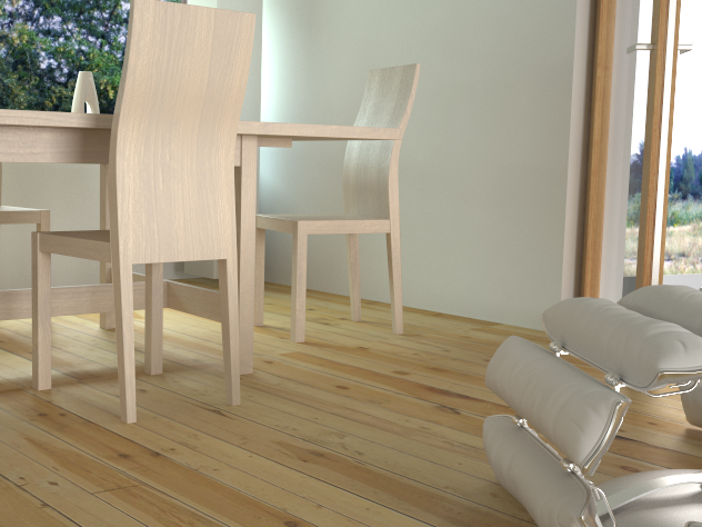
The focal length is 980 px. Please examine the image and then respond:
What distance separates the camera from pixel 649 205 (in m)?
3.01

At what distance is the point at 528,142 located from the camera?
3985 millimetres

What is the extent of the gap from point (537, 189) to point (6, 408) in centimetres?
230

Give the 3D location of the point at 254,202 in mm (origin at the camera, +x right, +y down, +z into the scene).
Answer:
(-288, -181, 2933)

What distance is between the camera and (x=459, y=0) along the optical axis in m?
4.21

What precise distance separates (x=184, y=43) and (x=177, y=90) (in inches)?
4.5

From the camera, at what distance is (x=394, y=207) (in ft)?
12.2

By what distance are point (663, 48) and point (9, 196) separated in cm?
303

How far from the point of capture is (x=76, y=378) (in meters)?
2.83

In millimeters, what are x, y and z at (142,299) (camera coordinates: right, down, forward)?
(-697, 121, 3252)

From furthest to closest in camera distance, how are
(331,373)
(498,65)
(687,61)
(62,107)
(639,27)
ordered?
(687,61) > (62,107) > (498,65) > (639,27) > (331,373)

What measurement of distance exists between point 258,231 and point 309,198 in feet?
3.98

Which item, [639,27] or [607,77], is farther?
[607,77]

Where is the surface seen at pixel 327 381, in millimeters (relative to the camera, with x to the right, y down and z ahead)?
(-72, 350, 2916)

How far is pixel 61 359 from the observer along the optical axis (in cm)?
309

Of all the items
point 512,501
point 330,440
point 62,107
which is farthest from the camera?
point 62,107

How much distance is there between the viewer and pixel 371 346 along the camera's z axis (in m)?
3.51

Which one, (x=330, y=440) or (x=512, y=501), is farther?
(x=330, y=440)

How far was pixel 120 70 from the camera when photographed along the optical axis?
540 centimetres

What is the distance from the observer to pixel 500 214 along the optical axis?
4.11 metres

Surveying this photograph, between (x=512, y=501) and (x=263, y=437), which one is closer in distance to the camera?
(x=512, y=501)

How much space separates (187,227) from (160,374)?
2.09ft

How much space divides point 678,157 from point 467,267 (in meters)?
18.1
